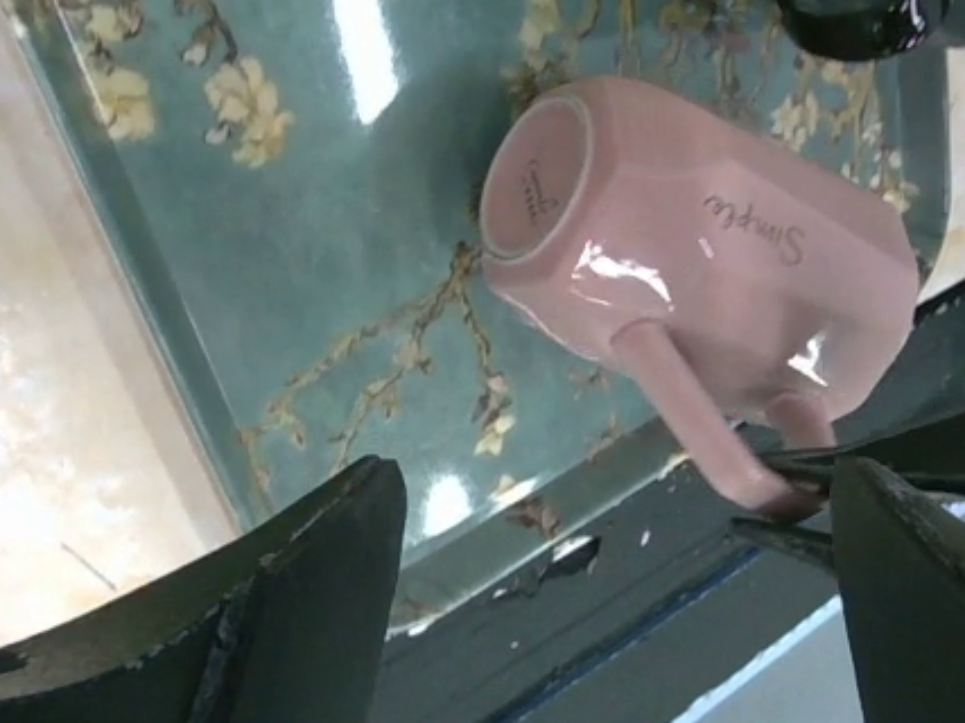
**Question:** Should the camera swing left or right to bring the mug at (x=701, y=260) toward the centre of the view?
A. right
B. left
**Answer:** A. right

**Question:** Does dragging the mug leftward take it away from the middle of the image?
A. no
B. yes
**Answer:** A. no

